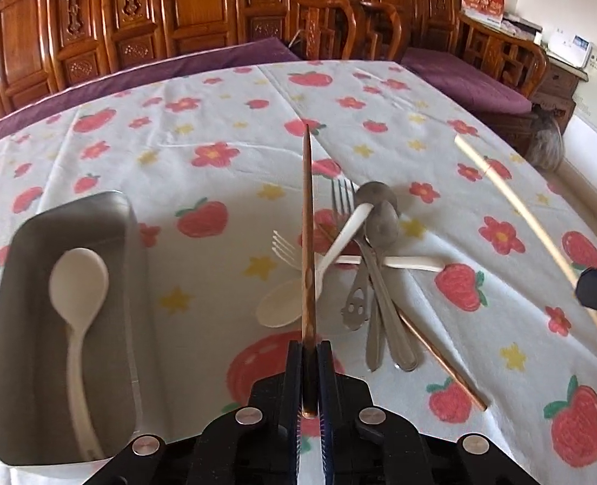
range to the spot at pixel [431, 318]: 23.9 cm.
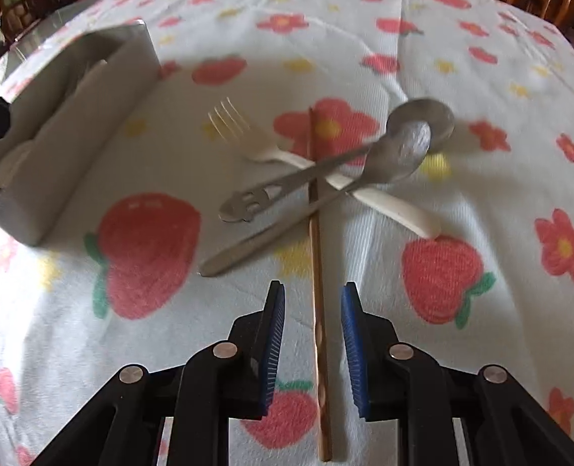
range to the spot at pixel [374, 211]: 16.3 cm.
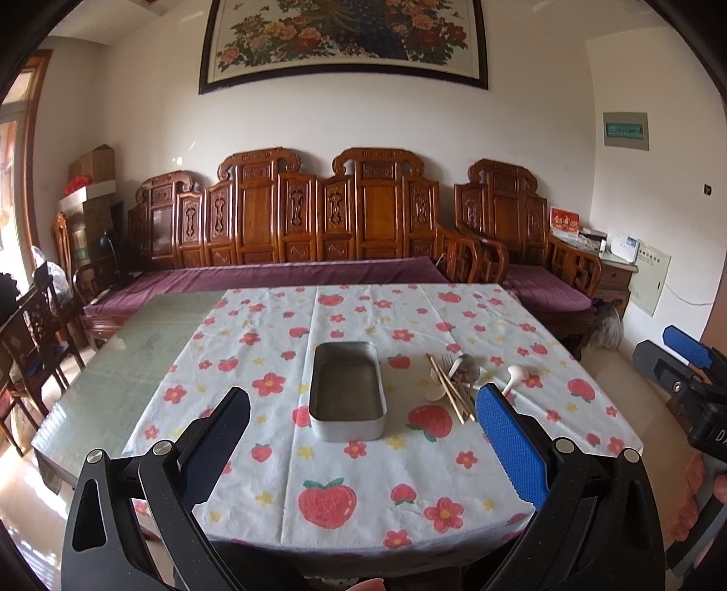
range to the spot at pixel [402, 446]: 40.5 cm.
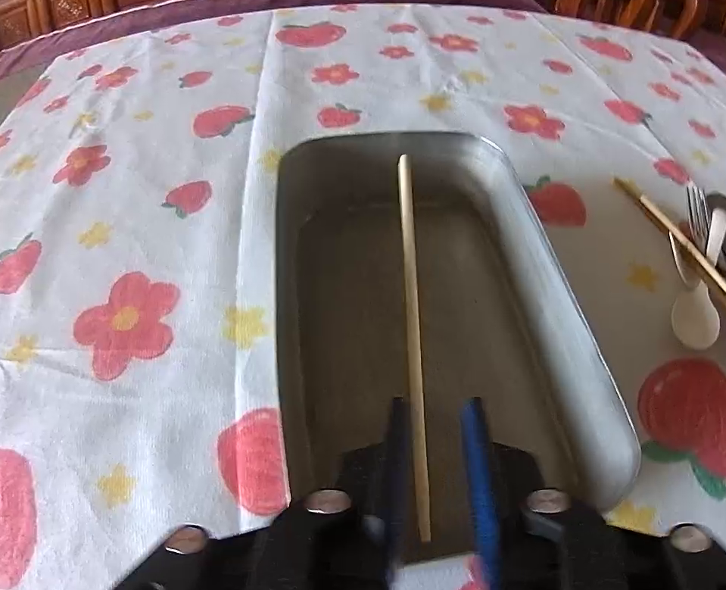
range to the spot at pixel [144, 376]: 21.8 cm.
